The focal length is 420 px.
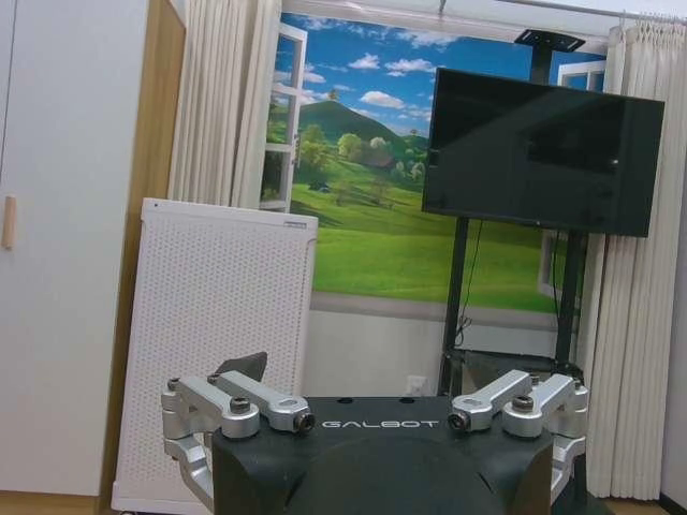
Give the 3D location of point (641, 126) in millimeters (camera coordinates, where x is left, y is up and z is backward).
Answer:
(-1203, 562, -1703)

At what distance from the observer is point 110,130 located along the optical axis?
53.32 inches

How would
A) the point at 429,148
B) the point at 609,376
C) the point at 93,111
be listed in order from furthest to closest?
1. the point at 609,376
2. the point at 429,148
3. the point at 93,111

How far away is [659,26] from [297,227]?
5.988ft

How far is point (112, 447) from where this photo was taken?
140.2 centimetres

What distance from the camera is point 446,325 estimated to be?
1.810 m

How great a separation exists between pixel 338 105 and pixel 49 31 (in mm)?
1062

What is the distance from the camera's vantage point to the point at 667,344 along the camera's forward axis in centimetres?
183.4

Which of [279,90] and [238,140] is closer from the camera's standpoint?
[238,140]

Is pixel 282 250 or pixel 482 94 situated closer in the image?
pixel 282 250

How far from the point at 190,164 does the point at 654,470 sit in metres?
2.367

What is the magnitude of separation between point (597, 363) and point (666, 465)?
0.550 metres

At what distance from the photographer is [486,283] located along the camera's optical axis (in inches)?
76.30

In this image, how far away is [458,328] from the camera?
6.349 ft

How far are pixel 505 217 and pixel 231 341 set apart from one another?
113.1 cm

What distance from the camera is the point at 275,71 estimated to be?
73.49 inches

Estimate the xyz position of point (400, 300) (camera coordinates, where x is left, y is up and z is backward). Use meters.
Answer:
(-0.254, -0.166, -1.920)

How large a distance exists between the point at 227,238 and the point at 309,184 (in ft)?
2.104

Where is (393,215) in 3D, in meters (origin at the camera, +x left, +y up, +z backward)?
(-0.219, 0.221, -1.909)

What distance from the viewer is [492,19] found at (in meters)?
1.902

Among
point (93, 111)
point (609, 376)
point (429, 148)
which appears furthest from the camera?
point (609, 376)

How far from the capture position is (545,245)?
1.948 meters

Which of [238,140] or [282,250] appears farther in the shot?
[238,140]
